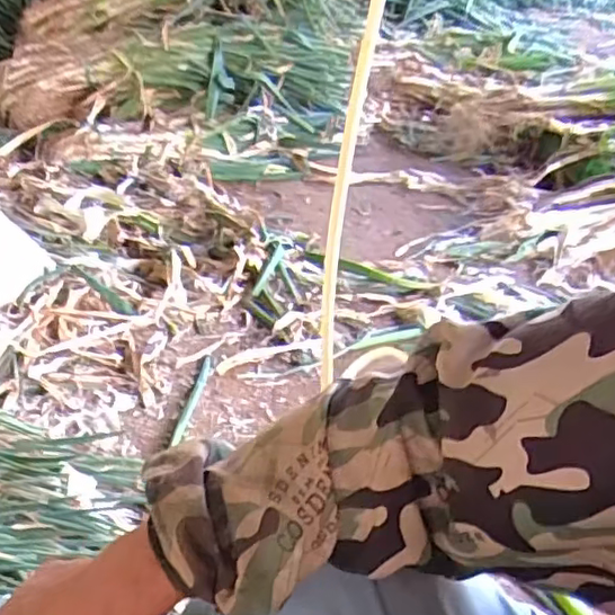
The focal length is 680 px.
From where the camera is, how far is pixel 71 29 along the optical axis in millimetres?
2443

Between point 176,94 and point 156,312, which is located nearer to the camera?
point 156,312

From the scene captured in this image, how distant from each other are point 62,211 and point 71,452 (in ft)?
3.182

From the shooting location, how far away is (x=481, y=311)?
5.546 feet

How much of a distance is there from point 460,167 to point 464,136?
17.9cm

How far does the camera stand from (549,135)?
86.10 inches

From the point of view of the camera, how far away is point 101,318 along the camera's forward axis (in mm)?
1477

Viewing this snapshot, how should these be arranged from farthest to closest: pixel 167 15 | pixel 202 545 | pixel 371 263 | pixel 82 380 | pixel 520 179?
pixel 167 15
pixel 520 179
pixel 371 263
pixel 82 380
pixel 202 545

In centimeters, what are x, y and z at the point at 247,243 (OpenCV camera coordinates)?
(-15.7, -14.8, 171.0)

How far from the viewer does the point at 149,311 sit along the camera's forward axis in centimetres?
152.9

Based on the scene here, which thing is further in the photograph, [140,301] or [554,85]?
[554,85]

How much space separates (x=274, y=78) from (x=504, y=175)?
0.779 meters

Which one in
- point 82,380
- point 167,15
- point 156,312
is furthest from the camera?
point 167,15

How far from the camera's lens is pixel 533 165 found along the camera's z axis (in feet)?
7.213

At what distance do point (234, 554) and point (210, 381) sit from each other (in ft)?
3.326

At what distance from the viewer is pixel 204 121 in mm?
2249

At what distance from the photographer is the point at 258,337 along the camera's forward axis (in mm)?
1514

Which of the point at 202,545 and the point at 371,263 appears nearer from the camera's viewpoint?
the point at 202,545

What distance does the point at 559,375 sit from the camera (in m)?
0.322

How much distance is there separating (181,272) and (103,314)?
0.230m

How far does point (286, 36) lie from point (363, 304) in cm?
106.6

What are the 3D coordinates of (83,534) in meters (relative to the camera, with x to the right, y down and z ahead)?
(-0.322, 0.325, 0.911)

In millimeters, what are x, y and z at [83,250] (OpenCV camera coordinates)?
(-561, -135, 1673)
